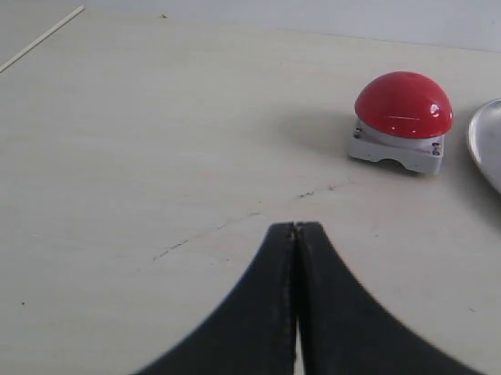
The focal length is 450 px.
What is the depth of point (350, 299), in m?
0.079
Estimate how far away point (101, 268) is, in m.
0.304
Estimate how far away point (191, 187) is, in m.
0.375
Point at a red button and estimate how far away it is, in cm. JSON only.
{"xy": [403, 104], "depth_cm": 34.6}
